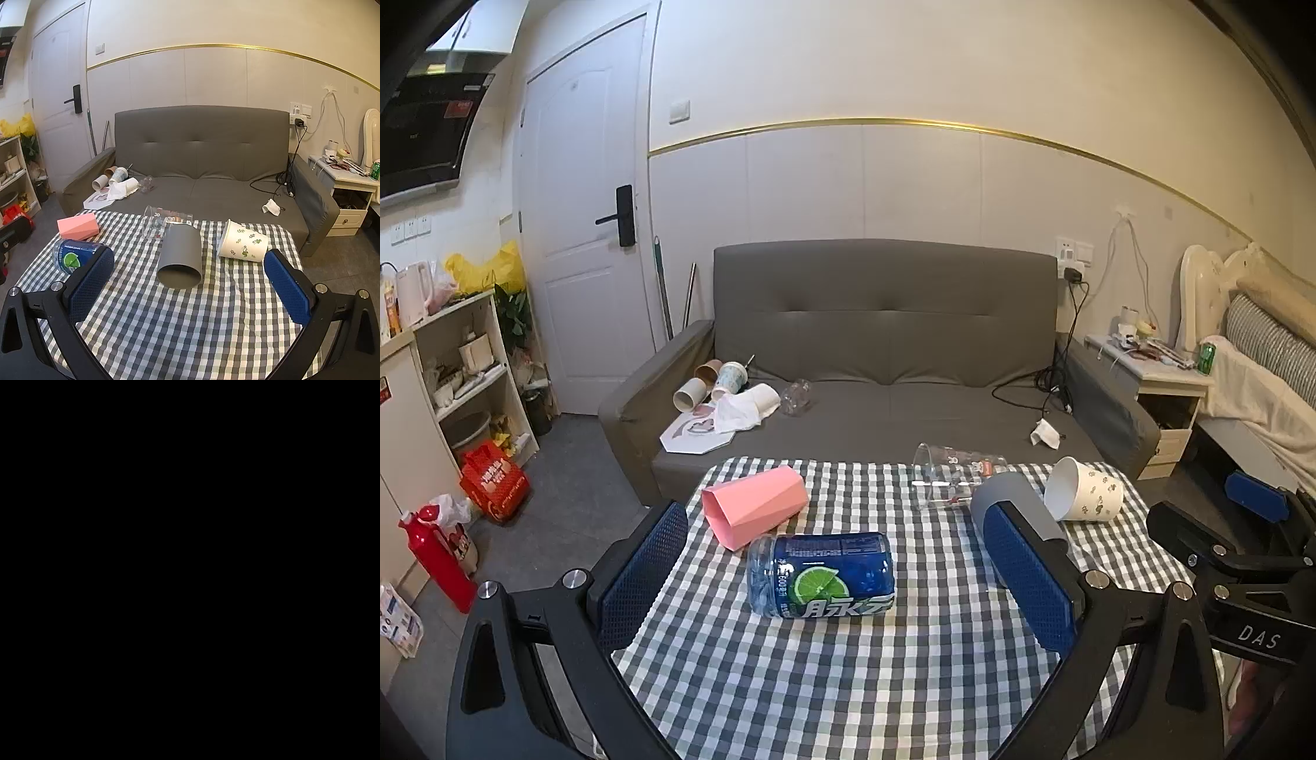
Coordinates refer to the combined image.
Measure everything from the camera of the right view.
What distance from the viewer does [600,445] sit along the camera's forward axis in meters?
1.370

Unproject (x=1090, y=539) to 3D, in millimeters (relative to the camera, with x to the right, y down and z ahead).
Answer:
(283, 155, 305)

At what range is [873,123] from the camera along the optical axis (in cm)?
91.4

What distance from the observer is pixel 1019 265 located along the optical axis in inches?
38.88

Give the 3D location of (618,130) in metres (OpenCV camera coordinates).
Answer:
(-0.864, -1.080, 0.936)

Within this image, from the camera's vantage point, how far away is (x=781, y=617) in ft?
0.793

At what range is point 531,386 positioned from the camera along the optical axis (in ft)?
4.604

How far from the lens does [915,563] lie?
12.35 inches

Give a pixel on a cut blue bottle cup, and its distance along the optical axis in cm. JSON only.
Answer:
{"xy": [822, 573], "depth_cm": 24.1}

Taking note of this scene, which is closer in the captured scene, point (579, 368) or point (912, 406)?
point (912, 406)

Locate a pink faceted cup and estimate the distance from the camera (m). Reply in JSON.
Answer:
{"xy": [755, 507], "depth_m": 0.318}

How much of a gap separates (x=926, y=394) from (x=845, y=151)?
83.3cm

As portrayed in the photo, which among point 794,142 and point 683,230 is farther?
point 683,230

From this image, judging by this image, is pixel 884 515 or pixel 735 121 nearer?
pixel 884 515

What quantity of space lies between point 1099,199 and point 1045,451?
98.5cm

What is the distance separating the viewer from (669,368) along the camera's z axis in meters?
0.952

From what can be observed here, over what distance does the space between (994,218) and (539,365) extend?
2224 mm

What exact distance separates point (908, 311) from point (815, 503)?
0.820m

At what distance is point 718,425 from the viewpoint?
917 millimetres
